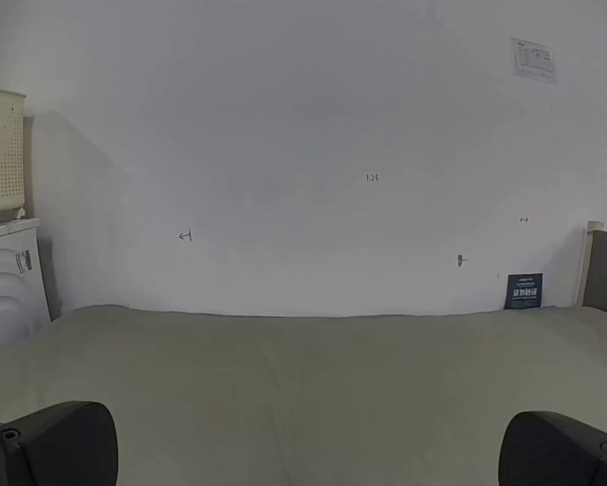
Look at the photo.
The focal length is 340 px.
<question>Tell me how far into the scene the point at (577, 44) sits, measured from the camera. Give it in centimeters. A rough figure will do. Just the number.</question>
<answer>101</answer>
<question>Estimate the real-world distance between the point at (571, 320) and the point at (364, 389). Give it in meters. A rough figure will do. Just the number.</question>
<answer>0.85</answer>
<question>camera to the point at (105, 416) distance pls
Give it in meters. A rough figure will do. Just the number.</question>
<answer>0.08</answer>
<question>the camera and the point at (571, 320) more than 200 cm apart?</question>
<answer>No</answer>
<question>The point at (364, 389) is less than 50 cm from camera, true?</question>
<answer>No</answer>
